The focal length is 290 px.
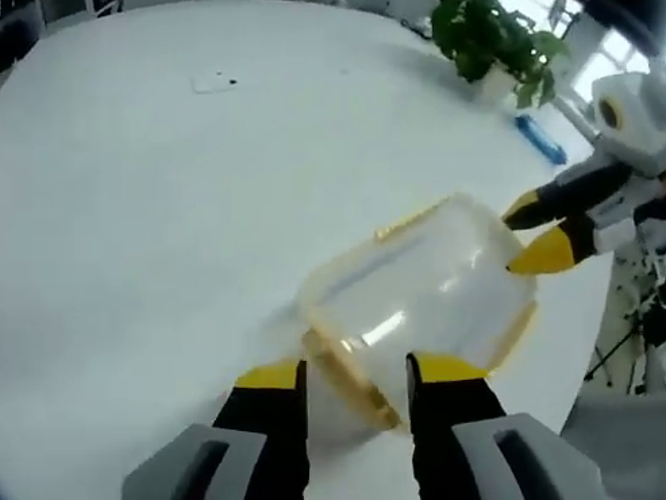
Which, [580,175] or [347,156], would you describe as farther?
[347,156]

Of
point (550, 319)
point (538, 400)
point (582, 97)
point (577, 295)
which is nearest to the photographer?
point (538, 400)

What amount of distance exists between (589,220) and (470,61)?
22.09 inches

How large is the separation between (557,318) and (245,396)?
14.56 inches

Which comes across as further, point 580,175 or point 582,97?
point 582,97

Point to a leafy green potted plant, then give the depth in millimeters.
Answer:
[497,34], 388 millimeters

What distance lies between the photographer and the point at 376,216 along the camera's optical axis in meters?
0.272

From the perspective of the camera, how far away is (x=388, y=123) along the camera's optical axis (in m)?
0.371

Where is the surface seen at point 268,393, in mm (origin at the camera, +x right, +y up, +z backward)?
(-22, -49, -87)

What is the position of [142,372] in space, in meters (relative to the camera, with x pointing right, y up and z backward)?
(-0.127, -0.083, -0.146)

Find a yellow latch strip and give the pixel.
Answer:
(353, 377)

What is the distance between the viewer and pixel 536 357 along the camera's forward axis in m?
0.238

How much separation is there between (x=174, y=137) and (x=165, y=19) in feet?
1.632

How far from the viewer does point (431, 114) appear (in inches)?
17.29

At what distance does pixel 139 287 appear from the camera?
0.174 metres

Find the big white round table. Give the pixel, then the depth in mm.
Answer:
[143,212], 202 mm

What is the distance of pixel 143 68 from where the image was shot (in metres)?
0.299

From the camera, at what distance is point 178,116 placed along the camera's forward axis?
0.268 m

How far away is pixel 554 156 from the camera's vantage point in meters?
0.549

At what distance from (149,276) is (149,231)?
0.129 feet
